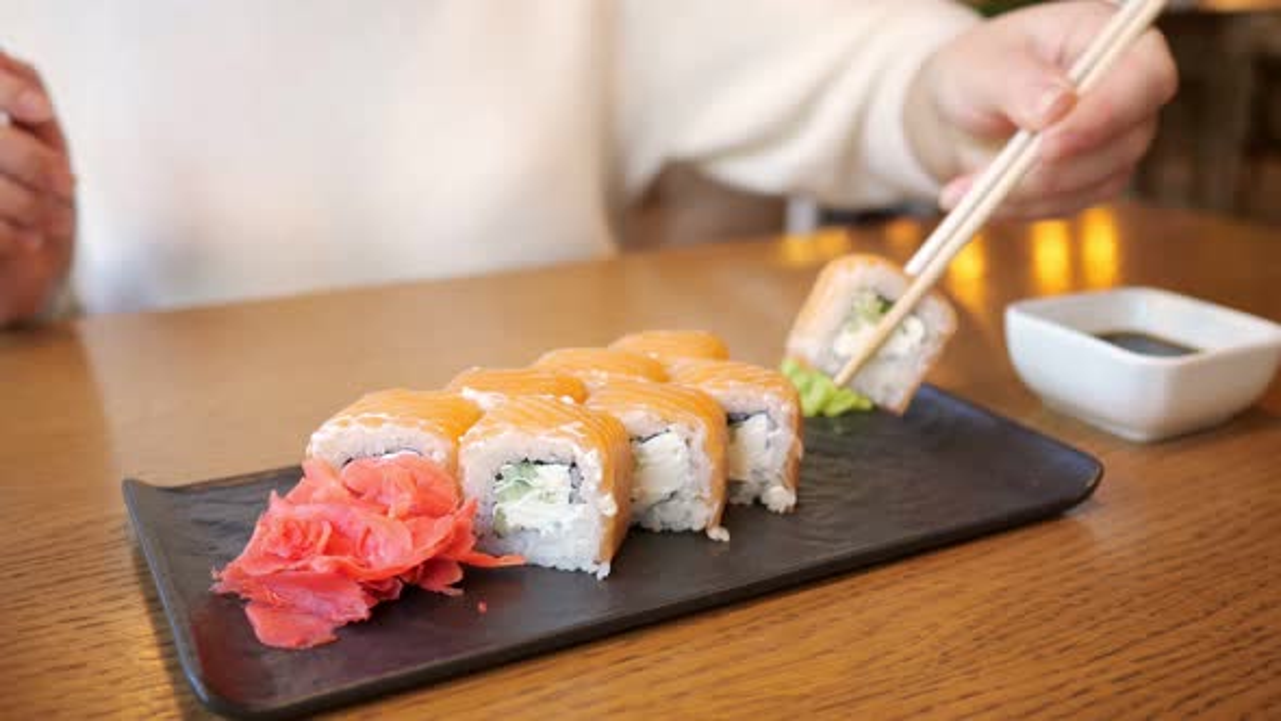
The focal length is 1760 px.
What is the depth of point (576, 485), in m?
0.431
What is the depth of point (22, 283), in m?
0.610
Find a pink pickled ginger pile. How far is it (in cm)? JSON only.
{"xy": [352, 548], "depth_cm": 41.3}
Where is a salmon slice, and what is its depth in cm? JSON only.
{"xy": [396, 426], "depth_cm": 43.5}
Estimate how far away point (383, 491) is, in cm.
42.3
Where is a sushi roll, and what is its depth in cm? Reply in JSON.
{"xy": [550, 483], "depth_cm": 43.4}
